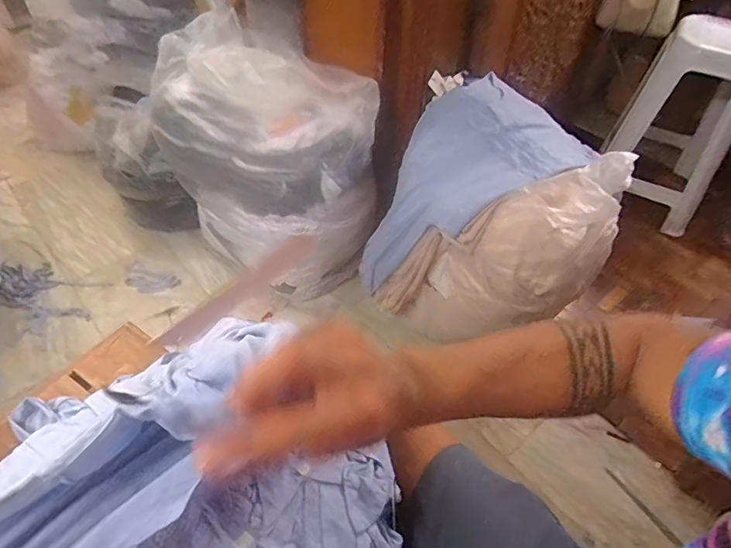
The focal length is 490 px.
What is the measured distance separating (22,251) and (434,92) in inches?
53.51

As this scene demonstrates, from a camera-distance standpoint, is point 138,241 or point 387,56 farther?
point 138,241

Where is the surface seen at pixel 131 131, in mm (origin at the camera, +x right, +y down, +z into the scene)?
(-702, -428, 1454)

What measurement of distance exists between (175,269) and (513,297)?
1029 millimetres

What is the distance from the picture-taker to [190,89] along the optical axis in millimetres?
1197

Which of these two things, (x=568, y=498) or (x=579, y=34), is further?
(x=579, y=34)

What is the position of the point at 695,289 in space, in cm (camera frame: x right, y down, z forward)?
(114.3, 5.2, 168.0)

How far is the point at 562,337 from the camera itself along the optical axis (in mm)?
390

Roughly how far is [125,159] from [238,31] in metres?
0.504

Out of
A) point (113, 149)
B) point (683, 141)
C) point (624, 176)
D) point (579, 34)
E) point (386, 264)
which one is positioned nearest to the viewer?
point (624, 176)

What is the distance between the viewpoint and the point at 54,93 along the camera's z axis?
5.787 ft

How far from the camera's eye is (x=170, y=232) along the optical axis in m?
1.603

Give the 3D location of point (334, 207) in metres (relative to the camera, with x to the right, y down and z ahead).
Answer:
(-0.080, -0.173, 1.268)

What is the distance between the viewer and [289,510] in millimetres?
486

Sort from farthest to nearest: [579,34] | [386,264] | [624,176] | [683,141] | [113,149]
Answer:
[683,141] → [579,34] → [113,149] → [386,264] → [624,176]

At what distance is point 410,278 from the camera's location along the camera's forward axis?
127.3cm

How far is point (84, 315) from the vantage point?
54.83 inches

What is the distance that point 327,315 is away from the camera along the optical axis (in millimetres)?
1464

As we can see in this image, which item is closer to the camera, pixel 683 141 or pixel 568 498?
pixel 568 498

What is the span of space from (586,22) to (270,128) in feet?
4.056

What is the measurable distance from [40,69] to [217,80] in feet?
3.362

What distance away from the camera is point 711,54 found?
1.411 m

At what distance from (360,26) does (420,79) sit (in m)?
0.255
